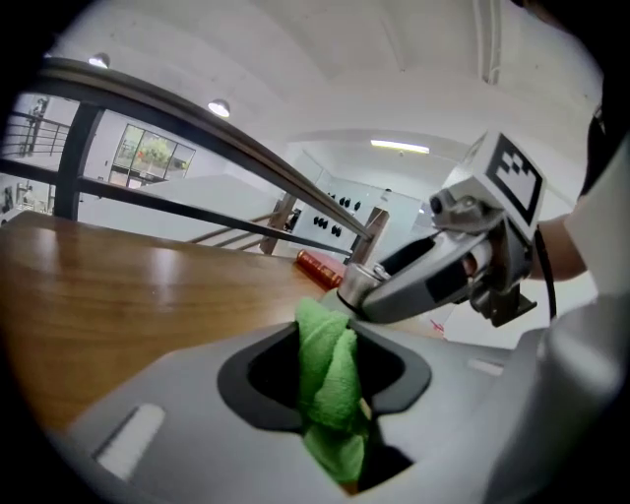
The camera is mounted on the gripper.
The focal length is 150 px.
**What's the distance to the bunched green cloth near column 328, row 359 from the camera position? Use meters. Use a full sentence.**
In camera coordinates, the bunched green cloth near column 328, row 359 has a depth of 0.080 meters.

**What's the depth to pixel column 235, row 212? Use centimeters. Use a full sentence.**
In camera coordinates, pixel column 235, row 212 has a depth of 171.9 centimeters.

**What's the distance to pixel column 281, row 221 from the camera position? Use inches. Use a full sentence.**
Along the camera's viewing axis, pixel column 281, row 221 is 83.6 inches out.

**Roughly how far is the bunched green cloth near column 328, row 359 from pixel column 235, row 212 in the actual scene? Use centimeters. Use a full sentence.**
The estimated distance from pixel column 235, row 212 to the bunched green cloth near column 328, row 359 is 203.3 centimeters.

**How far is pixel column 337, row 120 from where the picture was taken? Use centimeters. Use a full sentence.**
The camera sees pixel column 337, row 120 at a depth of 160.8 centimeters.

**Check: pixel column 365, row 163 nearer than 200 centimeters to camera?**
No

